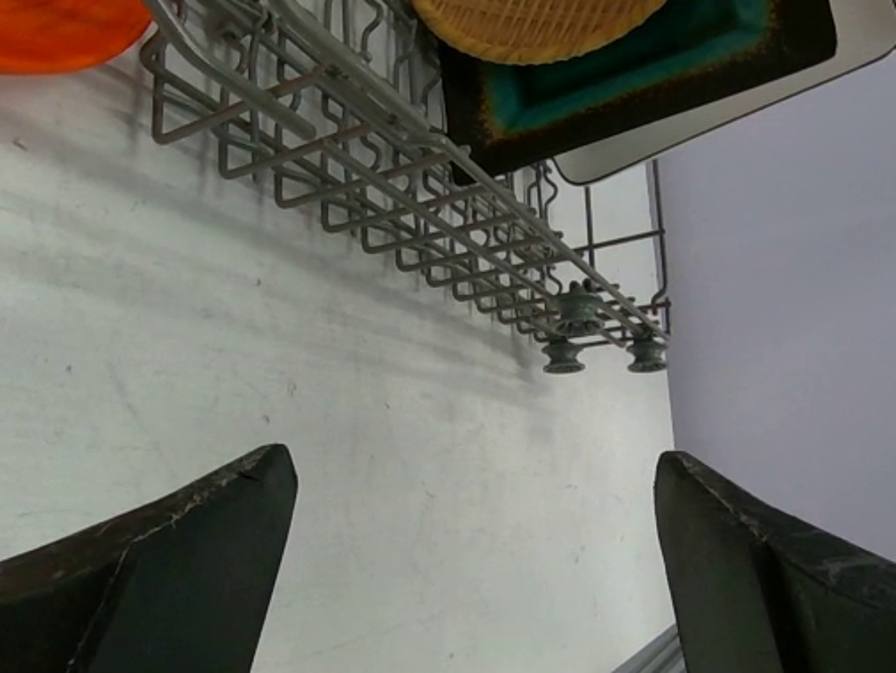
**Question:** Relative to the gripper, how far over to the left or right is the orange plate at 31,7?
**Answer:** Just about 12.7 centimetres left.

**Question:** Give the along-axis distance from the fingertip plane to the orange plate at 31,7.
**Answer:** It's 12.3 centimetres.

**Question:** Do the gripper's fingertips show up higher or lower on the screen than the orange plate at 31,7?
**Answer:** In the picture, the gripper's fingertips appear lower than the orange plate at 31,7.

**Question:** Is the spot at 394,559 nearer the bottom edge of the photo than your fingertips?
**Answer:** Yes.

